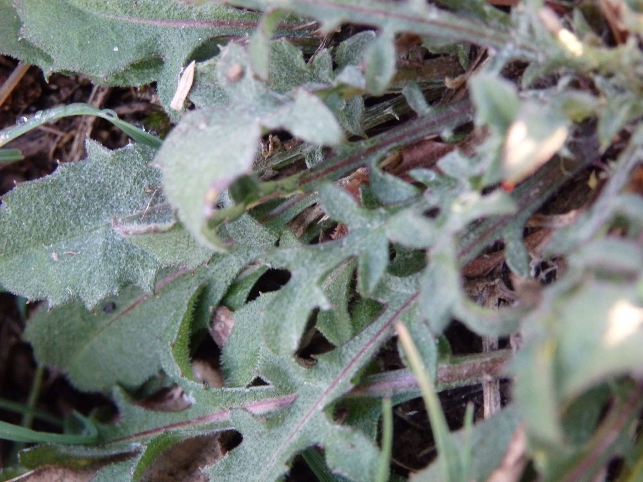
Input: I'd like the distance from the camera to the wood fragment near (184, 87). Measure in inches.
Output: Its depth is about 6 inches.
